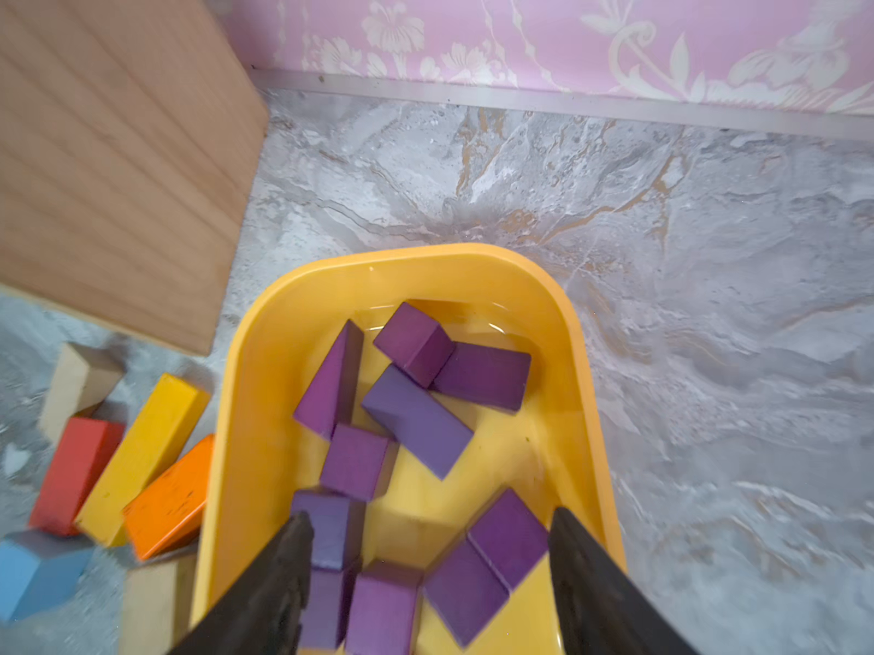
Suppose a half-photo thumbnail must include the light-blue block at (x=36, y=565). Which half, left or right, should it show?
[A] left
[B] right
[A]
Which edge should a side-to-side scan start from, left or right, if the red block at (x=91, y=438) is meant to come ahead of the purple brick at (x=328, y=401)?
[A] right
[B] left
[B]
Would you disagree or agree with calling it a mistake to say the purple brick at (x=328, y=401) is left of the gripper from the camera's view?
[A] agree
[B] disagree
[B]
If you covered the left half of this photo with your hand, would most of the light-blue block at (x=36, y=565) still be visible?
[A] no
[B] yes
[A]
In a Ken Burns effect going from the red block at (x=91, y=438) to the purple cube at (x=400, y=405), does the view drift left or right?
[A] left
[B] right
[B]
